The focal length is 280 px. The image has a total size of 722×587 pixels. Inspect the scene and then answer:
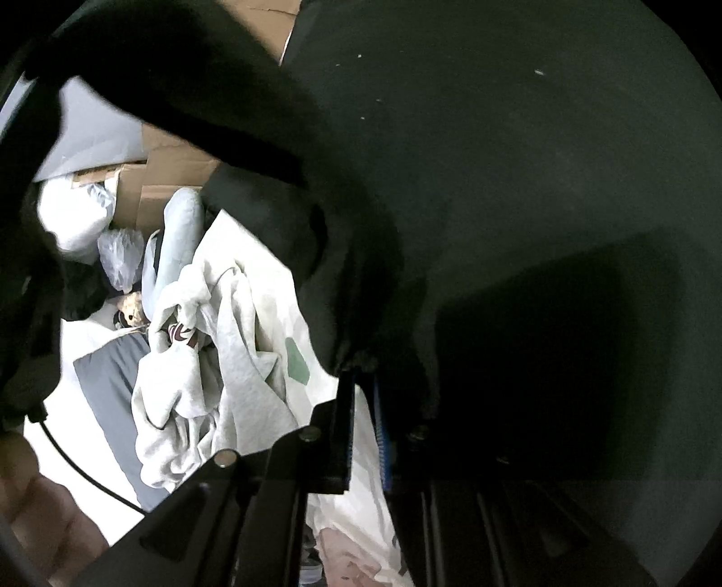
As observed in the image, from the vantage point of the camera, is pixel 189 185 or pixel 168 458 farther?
pixel 189 185

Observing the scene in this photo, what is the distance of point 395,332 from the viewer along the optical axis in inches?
5.27

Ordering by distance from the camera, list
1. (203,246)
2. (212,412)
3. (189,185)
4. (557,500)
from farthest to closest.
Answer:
(189,185) → (203,246) → (212,412) → (557,500)

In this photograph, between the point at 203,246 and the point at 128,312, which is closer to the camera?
the point at 203,246

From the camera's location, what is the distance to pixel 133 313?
51.1 centimetres

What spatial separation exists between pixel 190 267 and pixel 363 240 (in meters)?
0.27

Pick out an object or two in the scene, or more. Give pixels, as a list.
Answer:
- crumpled grey sweatshirt (212, 343)

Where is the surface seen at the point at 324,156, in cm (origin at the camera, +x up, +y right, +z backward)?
(9.6, -2.7, -16.1)

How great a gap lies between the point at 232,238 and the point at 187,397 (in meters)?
0.20

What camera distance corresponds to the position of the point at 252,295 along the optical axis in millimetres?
264

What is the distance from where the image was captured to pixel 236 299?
26.8 cm

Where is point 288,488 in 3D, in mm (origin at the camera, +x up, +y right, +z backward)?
(-46, -20, -57)

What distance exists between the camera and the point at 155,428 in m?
0.25

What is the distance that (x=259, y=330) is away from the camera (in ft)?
0.84

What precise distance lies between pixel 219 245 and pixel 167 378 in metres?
0.19

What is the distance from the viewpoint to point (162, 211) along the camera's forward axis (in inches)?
17.57

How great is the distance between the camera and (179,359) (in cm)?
25.3

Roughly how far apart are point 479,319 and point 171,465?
41.9 centimetres
